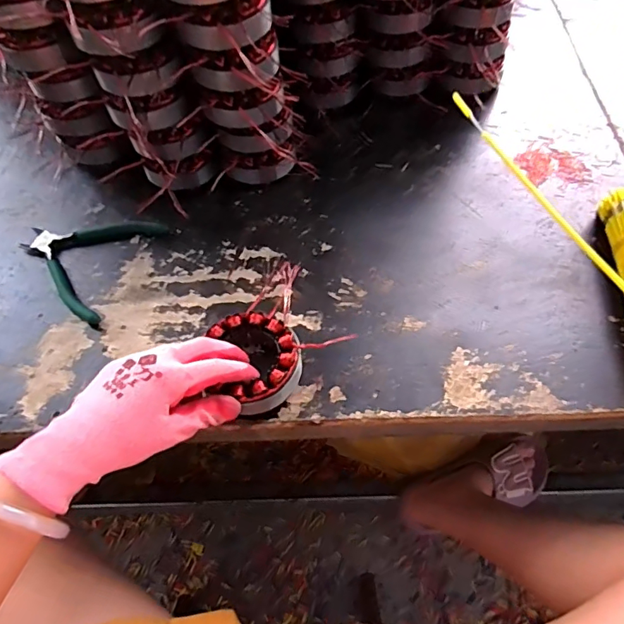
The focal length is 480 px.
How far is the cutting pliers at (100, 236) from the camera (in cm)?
50.4
